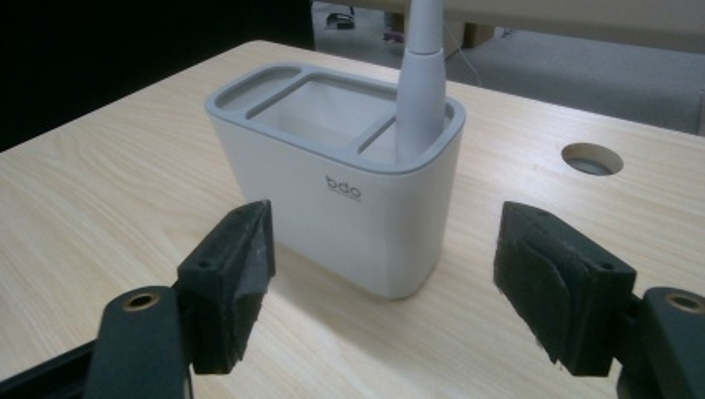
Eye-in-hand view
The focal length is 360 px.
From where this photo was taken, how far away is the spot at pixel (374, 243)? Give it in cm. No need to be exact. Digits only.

20

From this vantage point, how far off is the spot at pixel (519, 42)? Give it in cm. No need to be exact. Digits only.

204

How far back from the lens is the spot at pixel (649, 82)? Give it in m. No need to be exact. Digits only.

1.63

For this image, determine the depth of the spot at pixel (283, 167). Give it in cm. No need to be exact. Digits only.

20

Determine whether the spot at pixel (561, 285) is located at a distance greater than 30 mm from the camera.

Yes.

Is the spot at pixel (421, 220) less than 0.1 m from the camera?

No.

